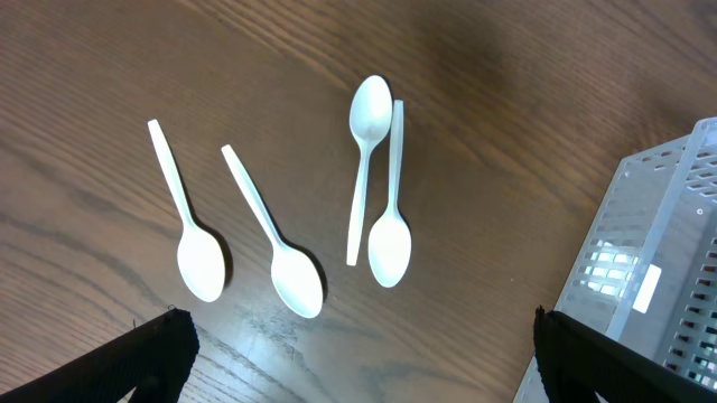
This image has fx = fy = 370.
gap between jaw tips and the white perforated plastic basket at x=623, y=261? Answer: approximately 273 mm
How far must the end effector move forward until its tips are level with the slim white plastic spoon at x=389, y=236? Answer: approximately 202 mm
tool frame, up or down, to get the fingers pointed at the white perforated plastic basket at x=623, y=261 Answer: down
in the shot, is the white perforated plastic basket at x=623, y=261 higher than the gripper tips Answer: yes
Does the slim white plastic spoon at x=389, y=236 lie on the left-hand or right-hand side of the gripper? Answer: right
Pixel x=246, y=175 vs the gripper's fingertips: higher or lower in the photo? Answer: higher
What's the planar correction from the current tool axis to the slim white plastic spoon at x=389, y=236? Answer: 25 mm to the right, 95 mm down
